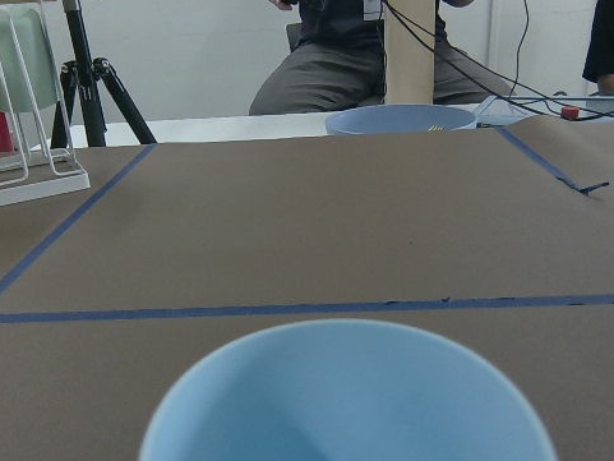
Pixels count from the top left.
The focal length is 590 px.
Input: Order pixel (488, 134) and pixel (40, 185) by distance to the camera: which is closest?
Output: pixel (40, 185)
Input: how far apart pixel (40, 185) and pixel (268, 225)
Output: 23.1 centimetres
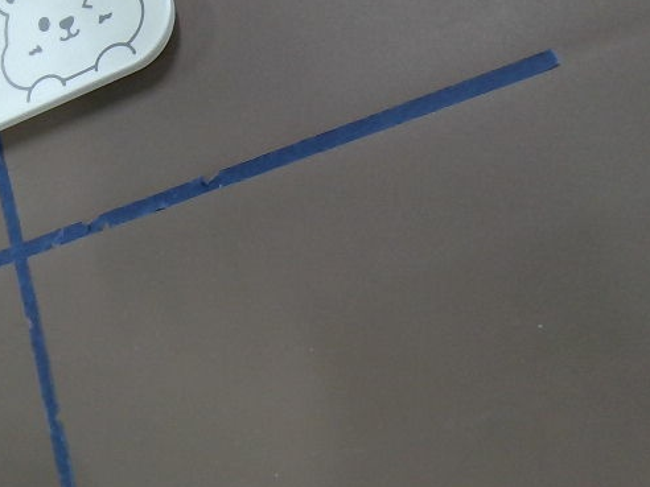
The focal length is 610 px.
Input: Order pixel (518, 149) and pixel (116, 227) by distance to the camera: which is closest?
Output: pixel (518, 149)
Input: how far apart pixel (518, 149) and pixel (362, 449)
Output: 17.1 centimetres
